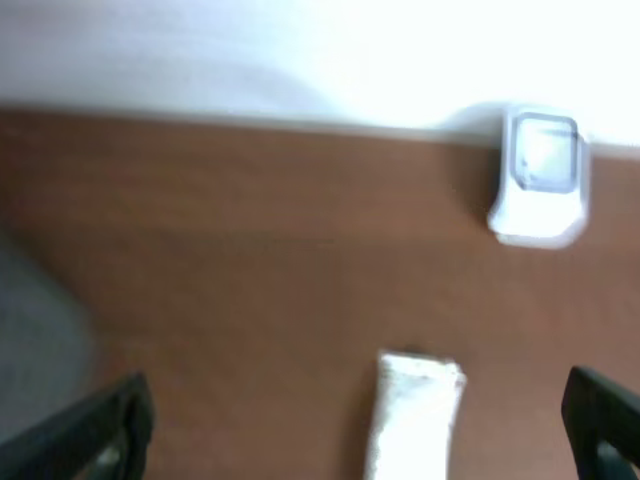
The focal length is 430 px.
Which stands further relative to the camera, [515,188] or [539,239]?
[539,239]

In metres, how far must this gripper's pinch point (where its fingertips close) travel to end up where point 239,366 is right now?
0.35

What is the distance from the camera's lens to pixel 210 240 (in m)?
0.48

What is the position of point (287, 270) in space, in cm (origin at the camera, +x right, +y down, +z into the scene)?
(-3.3, 3.2, 46.6)

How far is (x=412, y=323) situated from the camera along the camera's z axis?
1.457 ft

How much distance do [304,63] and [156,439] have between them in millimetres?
394

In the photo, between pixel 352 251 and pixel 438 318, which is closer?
pixel 438 318

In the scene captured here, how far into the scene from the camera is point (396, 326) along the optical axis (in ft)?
1.45

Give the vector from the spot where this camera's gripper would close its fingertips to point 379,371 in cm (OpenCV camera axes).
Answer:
(5.1, 9.6, 32.9)

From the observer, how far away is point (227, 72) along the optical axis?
0.49 meters

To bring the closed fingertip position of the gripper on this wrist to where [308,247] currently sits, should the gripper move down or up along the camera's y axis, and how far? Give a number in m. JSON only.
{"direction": "up", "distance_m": 0.026}

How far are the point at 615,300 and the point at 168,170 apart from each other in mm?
528

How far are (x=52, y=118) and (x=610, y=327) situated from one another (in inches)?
26.78

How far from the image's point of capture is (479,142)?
0.54 meters

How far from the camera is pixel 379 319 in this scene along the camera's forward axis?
44.5 centimetres

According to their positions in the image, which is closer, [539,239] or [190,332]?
[190,332]

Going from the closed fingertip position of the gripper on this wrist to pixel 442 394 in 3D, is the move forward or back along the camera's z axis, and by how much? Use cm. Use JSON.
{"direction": "forward", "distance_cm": 28.8}

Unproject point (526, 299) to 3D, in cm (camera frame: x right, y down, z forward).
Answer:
(22.6, 6.5, 45.5)

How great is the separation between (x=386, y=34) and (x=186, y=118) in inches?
10.32

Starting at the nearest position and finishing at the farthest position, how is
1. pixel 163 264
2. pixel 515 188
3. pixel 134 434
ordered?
1. pixel 134 434
2. pixel 515 188
3. pixel 163 264

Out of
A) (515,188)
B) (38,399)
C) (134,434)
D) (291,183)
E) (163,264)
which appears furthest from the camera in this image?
(291,183)

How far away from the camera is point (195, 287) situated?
0.46 m

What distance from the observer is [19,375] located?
0.39 metres

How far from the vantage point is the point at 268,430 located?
15.87 inches

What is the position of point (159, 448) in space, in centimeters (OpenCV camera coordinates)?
(-14.2, 18.5, 39.6)

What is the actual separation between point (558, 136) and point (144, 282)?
0.46m

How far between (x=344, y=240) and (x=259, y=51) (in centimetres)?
21.7
